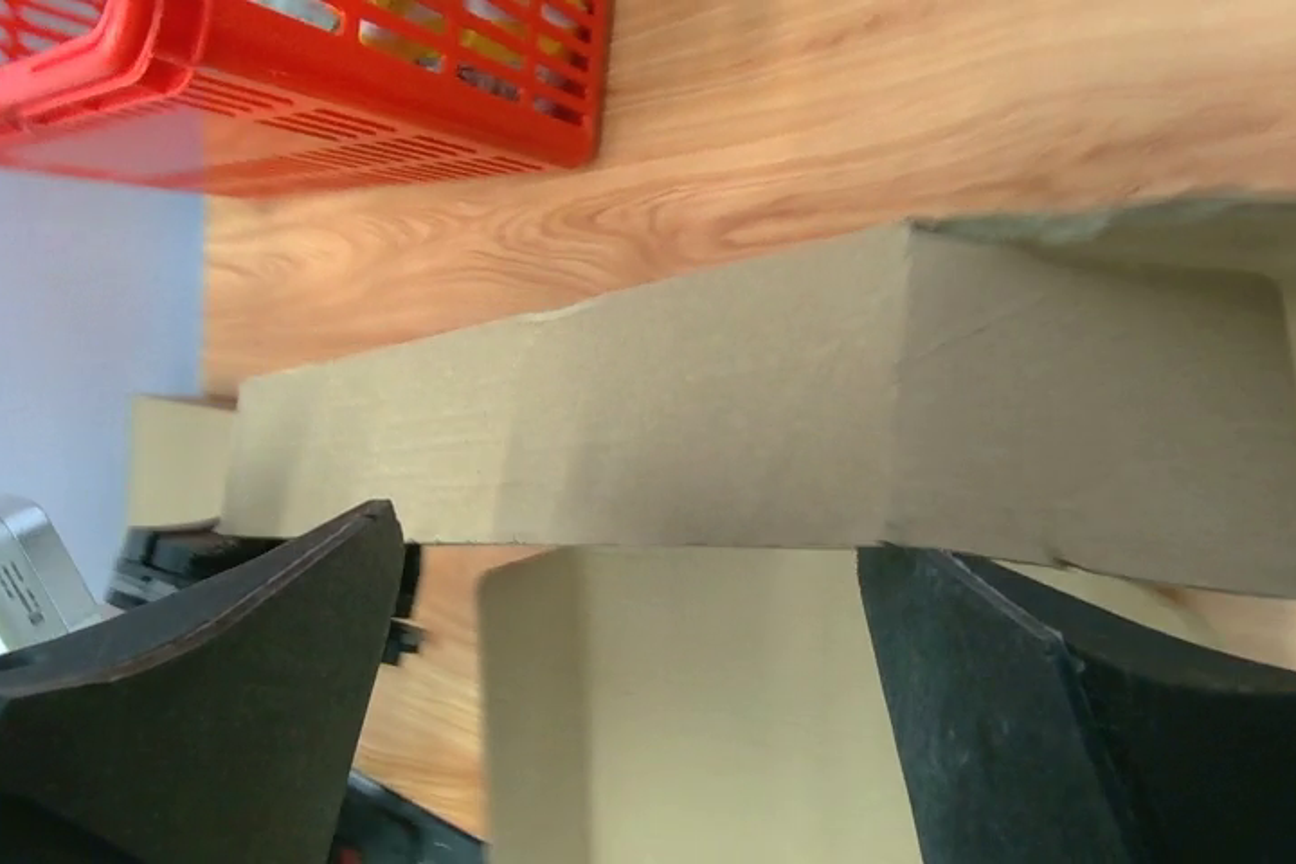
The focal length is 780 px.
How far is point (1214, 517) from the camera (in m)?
0.13
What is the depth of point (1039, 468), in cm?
12.5
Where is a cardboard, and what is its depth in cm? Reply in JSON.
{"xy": [902, 386], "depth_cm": 12.1}
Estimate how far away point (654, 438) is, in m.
0.15
